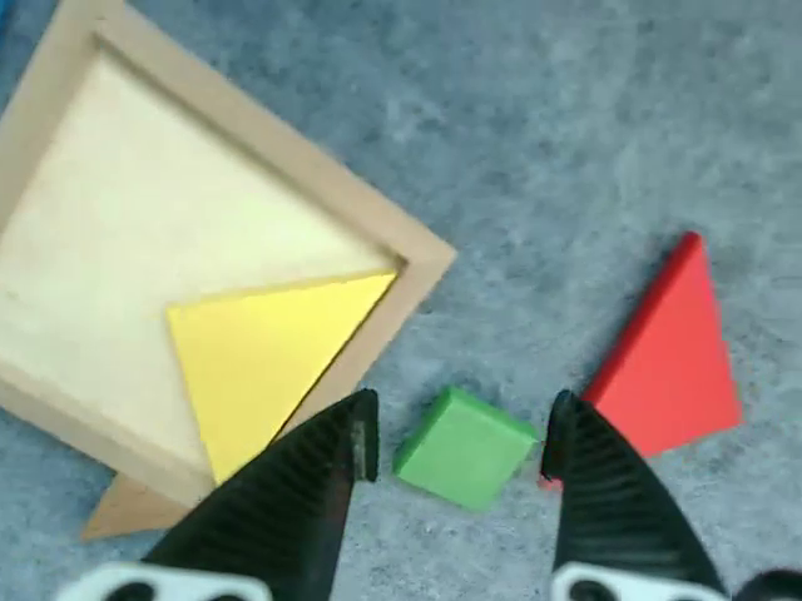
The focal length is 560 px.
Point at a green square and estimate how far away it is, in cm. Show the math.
Location: (469, 447)
Endpoints: (418, 428), (511, 475)
Size in pixels = √((511 − 418)² + (475 − 428)²) = 104 px
Real size ≈ 3.5 cm
Distance from the camera = focal length × real size / size in pixels = 560 × 3.5 / 104 = 18.8 cm
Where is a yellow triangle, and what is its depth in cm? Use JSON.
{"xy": [255, 351], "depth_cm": 17.1}
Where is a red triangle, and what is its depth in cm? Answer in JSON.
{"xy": [664, 387], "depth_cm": 17.8}
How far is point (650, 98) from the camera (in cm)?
15.8
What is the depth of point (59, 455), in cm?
19.2
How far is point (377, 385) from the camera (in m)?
0.185
